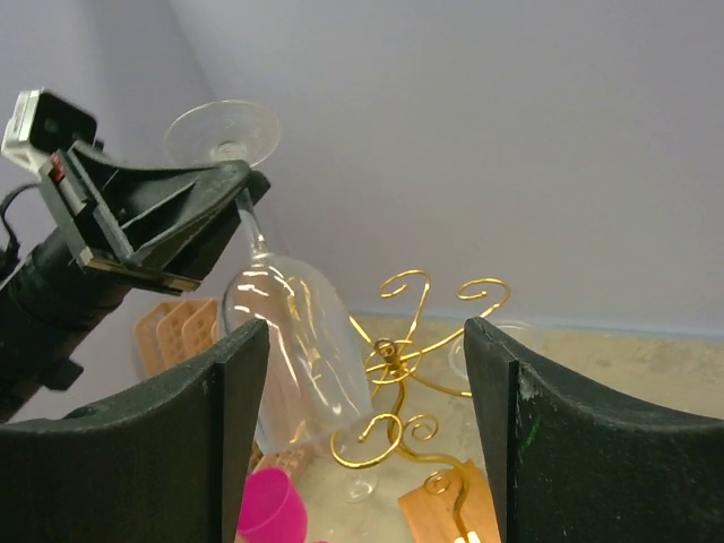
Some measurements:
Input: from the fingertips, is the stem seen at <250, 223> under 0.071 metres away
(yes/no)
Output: no
